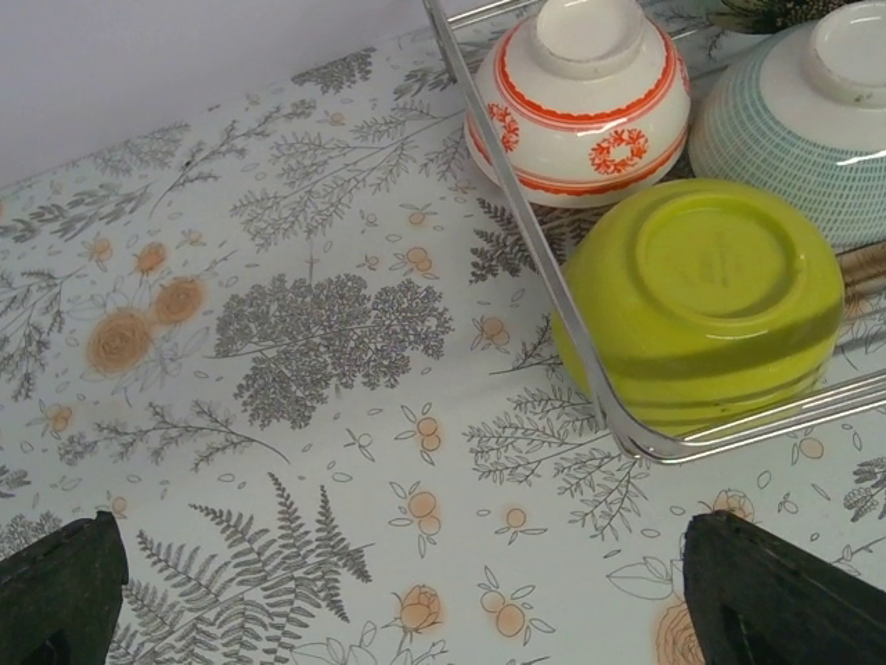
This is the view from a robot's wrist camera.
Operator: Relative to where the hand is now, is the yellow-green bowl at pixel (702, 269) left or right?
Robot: From what I can see, right.
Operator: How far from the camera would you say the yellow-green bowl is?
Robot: Roughly 22.0 centimetres.
